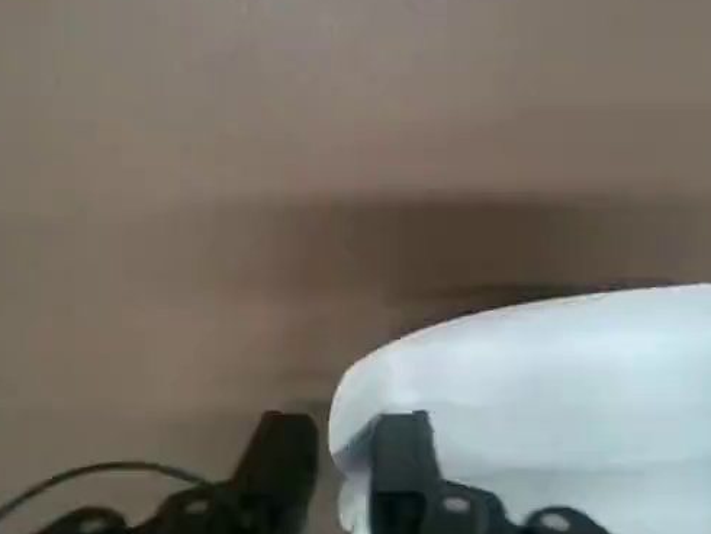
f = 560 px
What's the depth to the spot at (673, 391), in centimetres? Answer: 15.4cm
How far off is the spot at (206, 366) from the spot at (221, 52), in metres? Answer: 0.094m
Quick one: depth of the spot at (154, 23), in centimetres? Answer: 15.3cm
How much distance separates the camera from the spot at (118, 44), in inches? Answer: 6.1in
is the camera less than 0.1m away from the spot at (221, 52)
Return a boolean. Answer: false
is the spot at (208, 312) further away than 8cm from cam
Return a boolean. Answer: true
